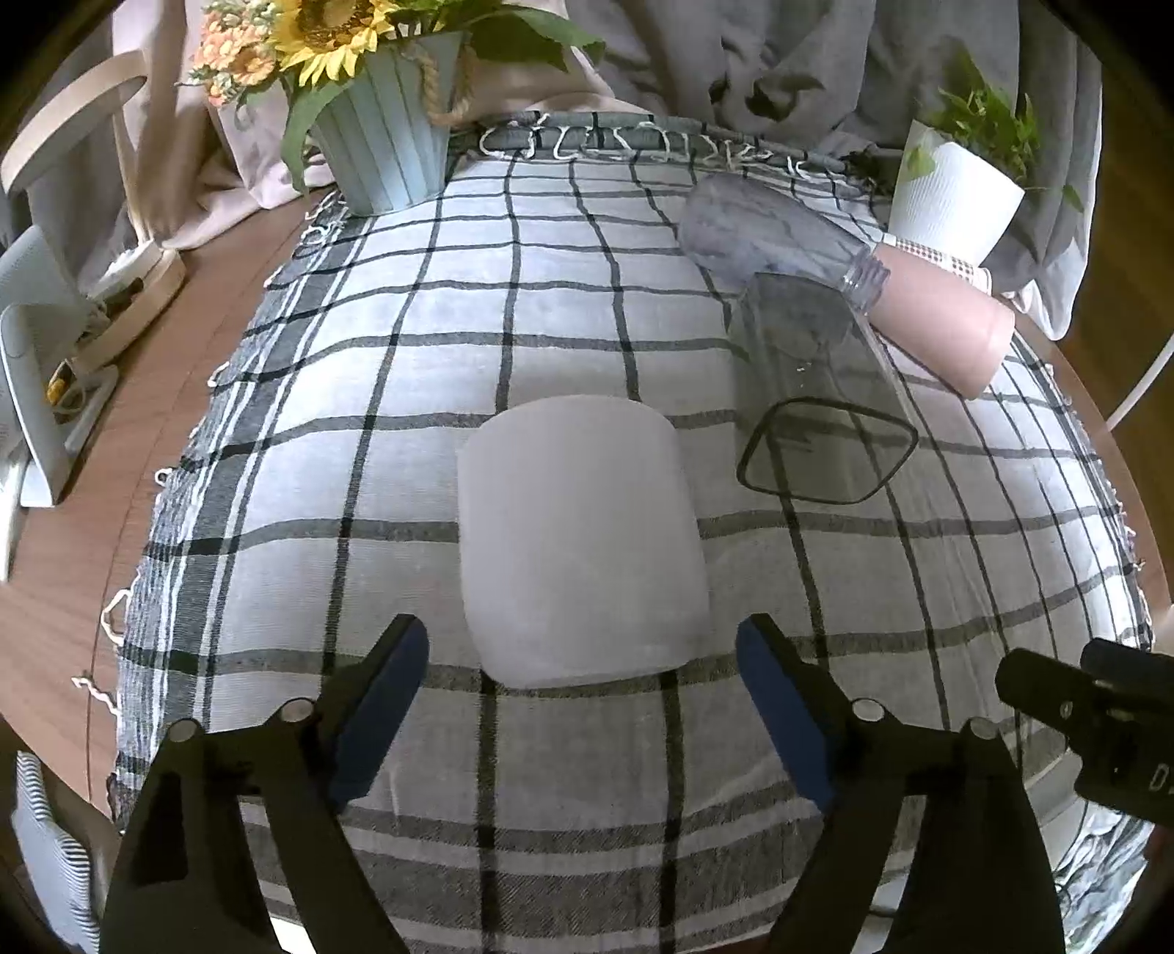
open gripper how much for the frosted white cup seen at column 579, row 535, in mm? around 60 millimeters
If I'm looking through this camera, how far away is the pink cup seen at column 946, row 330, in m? around 0.195 meters
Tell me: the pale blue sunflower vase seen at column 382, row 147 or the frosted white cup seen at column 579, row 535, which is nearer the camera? the frosted white cup
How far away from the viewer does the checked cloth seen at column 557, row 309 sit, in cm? around 23.2 centimeters
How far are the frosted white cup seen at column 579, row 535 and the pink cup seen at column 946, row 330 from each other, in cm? around 26.9 centimeters
